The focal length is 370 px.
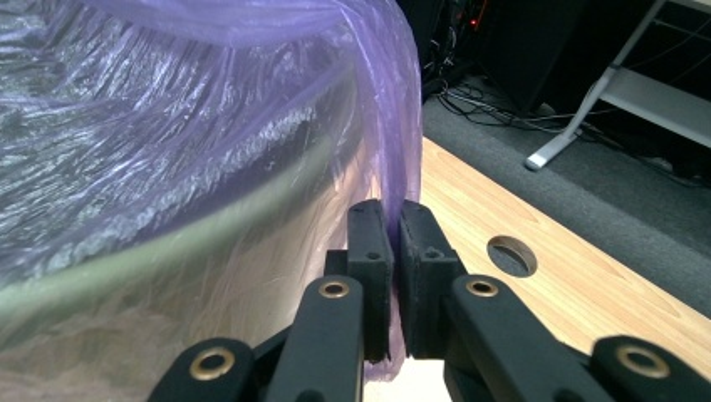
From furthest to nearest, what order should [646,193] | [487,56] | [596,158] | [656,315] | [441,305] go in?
[487,56] → [596,158] → [646,193] → [656,315] → [441,305]

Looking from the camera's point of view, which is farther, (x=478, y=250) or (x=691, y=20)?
(x=691, y=20)

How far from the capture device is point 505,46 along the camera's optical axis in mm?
1678

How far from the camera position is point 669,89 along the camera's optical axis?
1.44m

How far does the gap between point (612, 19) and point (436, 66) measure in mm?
698

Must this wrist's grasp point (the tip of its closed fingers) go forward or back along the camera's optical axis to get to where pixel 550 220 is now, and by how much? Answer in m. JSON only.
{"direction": "forward", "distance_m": 0.282}

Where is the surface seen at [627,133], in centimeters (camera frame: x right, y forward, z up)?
(130.3, 172.5, 32.4)

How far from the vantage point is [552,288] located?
33.0 cm

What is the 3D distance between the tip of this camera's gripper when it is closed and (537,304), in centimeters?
26.6

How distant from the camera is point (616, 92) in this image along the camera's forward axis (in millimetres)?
1519

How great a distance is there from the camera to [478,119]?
176.9 centimetres

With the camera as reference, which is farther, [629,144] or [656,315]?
[629,144]

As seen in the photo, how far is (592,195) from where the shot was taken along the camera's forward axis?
1489 millimetres

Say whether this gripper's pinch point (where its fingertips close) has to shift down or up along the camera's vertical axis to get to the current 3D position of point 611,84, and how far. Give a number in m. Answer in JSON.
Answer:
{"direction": "up", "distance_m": 0.498}

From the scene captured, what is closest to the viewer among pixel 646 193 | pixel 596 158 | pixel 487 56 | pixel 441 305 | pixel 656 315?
pixel 441 305

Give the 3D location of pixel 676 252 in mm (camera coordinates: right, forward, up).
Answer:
(1179, 1326, -187)

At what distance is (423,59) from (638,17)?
808 mm

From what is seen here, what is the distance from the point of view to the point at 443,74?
182.0cm

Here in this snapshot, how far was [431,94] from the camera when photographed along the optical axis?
182.0cm

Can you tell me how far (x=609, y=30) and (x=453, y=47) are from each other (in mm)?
638

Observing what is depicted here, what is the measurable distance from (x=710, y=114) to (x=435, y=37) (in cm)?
111.0

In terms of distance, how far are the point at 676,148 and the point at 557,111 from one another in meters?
0.52

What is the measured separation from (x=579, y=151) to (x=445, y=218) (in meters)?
1.66

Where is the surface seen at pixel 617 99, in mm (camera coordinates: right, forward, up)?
(1107, 1522, 427)

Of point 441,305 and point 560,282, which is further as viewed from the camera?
point 560,282

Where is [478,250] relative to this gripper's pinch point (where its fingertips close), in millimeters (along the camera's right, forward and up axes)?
(110, 237, -41)

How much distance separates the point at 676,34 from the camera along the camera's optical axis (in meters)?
1.41
